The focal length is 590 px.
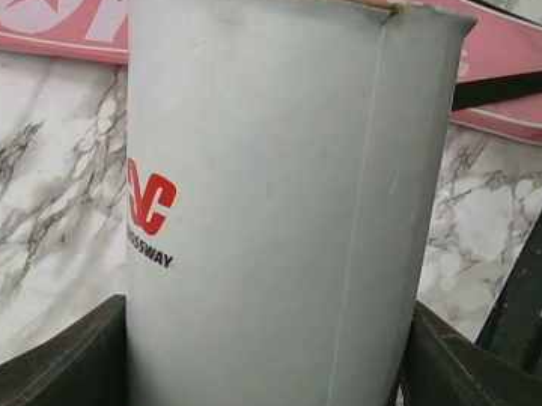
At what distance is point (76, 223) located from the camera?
443 millimetres

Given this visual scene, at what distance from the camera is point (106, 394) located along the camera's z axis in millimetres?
118

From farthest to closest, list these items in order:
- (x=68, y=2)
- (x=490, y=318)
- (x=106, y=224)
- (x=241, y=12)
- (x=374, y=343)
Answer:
(x=68, y=2) > (x=106, y=224) > (x=490, y=318) > (x=374, y=343) > (x=241, y=12)

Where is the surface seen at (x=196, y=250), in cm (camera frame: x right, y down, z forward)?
(-1.3, 0.8, 10.0)

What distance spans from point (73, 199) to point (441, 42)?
1.317 ft

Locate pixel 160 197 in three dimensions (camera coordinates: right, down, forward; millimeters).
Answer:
(-19, -1, 103)

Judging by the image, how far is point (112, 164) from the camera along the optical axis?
46.4 centimetres

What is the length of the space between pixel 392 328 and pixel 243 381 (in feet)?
0.099

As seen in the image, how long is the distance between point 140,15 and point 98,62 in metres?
0.443

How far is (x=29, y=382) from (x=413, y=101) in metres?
0.075

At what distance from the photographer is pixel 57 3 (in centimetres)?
50.6

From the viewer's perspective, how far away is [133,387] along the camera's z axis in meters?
0.124

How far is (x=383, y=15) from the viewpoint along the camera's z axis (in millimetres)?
86

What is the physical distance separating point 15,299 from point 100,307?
12.57 inches

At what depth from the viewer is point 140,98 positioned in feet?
0.343

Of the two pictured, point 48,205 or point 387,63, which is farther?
point 48,205

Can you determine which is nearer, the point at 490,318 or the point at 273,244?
the point at 273,244

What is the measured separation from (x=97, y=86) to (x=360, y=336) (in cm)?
44.8

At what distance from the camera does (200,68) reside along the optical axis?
9.3 cm

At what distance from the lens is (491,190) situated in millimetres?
406

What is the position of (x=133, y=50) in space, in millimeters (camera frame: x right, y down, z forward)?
(-24, -27, 106)

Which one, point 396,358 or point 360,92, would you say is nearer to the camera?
point 360,92

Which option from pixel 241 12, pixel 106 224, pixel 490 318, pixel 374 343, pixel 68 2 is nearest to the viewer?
pixel 241 12
